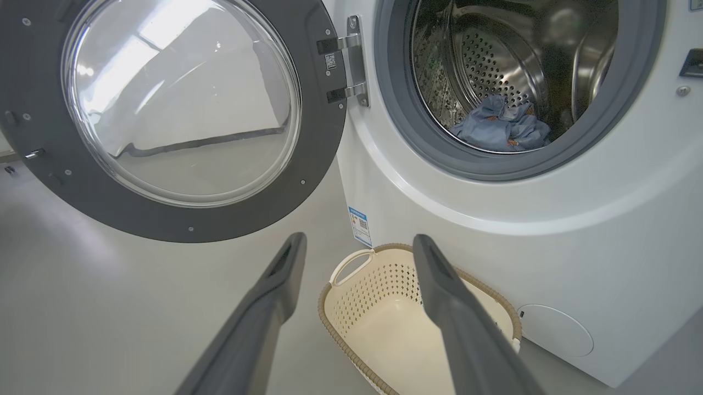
| the spot at (88, 274) depth | 76.2 cm |
| the spot at (461, 42) depth | 57.2 cm |
| the spot at (220, 142) depth | 38.4 cm |
